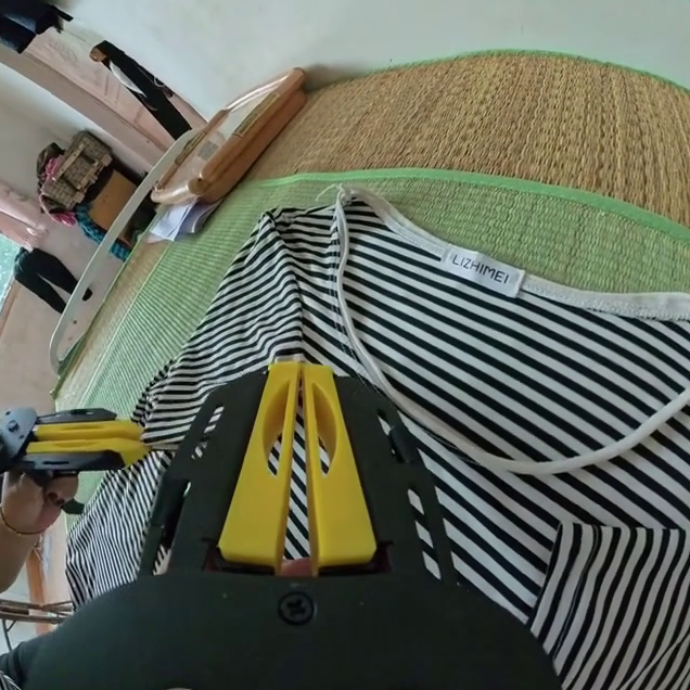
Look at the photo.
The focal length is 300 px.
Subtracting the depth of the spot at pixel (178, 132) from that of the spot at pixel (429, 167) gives -65.4 cm.
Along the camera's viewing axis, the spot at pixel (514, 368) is 19.0 cm out.
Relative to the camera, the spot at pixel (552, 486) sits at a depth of 14.9 cm.
